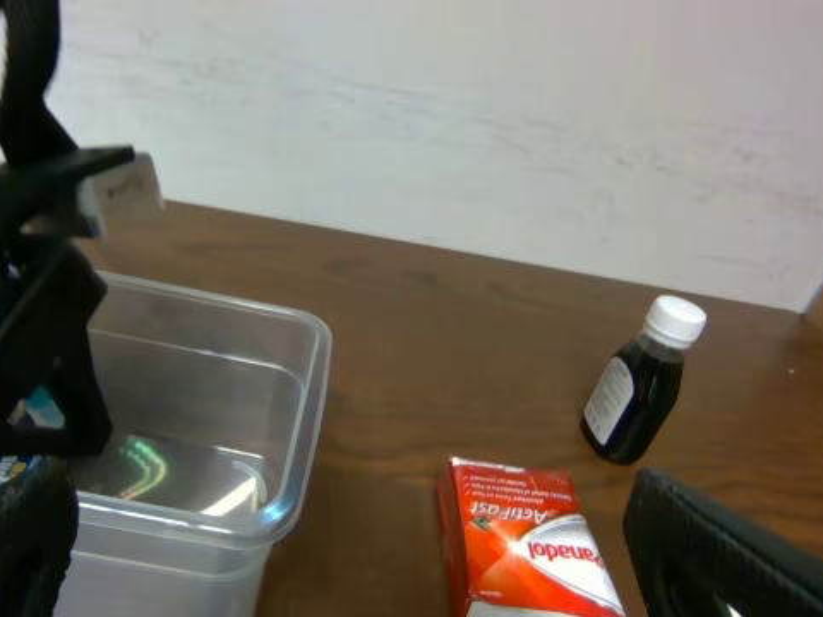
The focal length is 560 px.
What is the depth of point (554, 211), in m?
0.595
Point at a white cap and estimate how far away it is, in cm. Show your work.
Position in the image: (676, 317)
Edge pixels: (664, 343), (685, 300)
Size in pixels = sqrt((685 - 664)**2 + (343 - 300)**2) = 48 px
True size ~ 2.9 cm
Depth = focal length * true size / size in pixels = 560 * 2.9 / 48 = 33.8 cm
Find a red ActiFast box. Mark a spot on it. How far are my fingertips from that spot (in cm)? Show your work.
Where the fingertips would meet: pixel (348, 510), depth ~ 9.5 cm
Red ActiFast box: pixel (523, 559), depth ~ 24.8 cm
Forward = object depth - fingertip depth = 24.8 - 9.5 = 15.3 cm
Right of the fingertips ~ 7.8 cm
Down from the fingertips ~ 7.9 cm
Straight-line distance = sqrt(forward**2 + right**2 + down**2) = sqrt(15.3**2 + 7.8**2 + 7.9**2) = 18.9 cm
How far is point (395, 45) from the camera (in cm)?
51.9
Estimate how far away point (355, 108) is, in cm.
54.8
